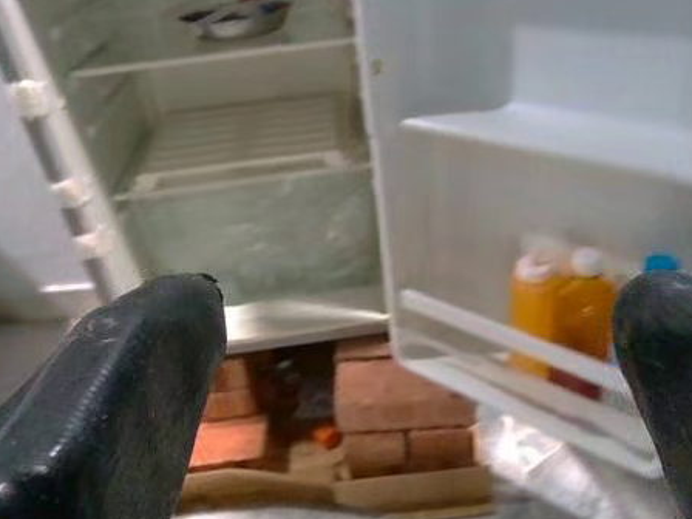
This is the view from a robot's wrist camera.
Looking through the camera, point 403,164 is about 651 mm away.
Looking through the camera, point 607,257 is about 593 mm away.
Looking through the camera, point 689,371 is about 75 mm away.
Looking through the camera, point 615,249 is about 583 mm away.
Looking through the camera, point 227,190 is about 906 mm away.
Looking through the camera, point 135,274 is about 945 mm away.
